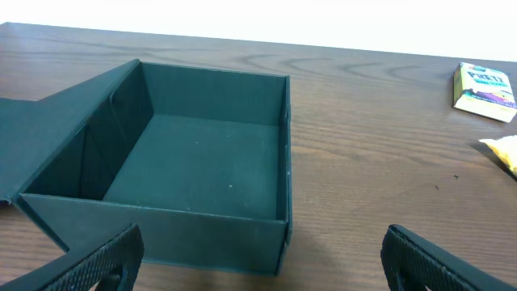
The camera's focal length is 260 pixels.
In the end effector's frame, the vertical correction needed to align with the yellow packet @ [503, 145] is 7.5 cm down.
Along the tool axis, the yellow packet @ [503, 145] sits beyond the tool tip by 23.1 cm.
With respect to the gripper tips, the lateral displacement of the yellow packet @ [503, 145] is 31.4 cm to the right.
